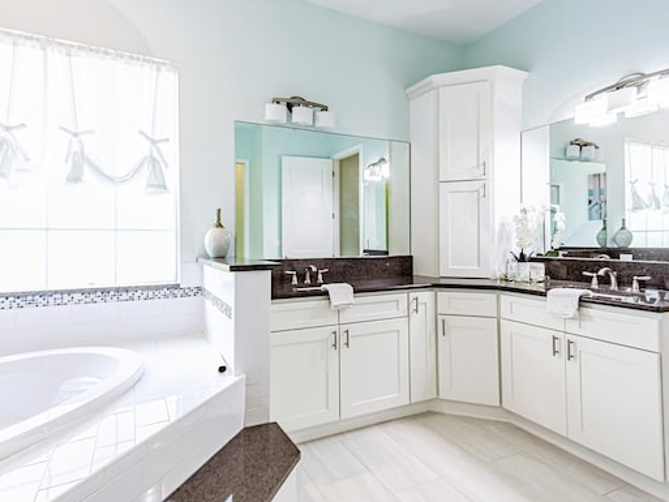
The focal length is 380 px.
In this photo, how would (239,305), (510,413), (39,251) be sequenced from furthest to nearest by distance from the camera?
1. (510,413)
2. (39,251)
3. (239,305)

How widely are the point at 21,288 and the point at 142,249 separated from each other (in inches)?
26.2

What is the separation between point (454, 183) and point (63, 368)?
2.82 m

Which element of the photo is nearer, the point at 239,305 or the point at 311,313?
the point at 239,305

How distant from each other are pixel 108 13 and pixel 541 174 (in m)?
3.15

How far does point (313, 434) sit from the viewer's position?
2.37 metres

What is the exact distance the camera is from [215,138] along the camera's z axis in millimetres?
2499

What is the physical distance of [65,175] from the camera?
206 cm

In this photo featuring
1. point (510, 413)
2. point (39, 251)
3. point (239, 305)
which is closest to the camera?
point (239, 305)

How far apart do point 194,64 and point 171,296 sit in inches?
59.8

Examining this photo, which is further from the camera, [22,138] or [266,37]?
[266,37]

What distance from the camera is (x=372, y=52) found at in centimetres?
308

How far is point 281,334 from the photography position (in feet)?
7.24

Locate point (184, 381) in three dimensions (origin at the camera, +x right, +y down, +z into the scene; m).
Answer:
(-0.66, 0.57, 1.64)

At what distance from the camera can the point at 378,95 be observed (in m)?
3.12

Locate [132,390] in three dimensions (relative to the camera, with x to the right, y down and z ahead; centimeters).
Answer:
(-83, 57, 153)

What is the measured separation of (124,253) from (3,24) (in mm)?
1387

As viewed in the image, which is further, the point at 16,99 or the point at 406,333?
the point at 406,333

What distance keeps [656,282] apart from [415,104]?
81.6 inches

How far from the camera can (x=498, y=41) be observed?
3.26 m

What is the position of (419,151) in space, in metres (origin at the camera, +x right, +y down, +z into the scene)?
(0.71, -0.84, 3.19)

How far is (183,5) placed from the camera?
7.83 ft

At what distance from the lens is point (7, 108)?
6.30ft
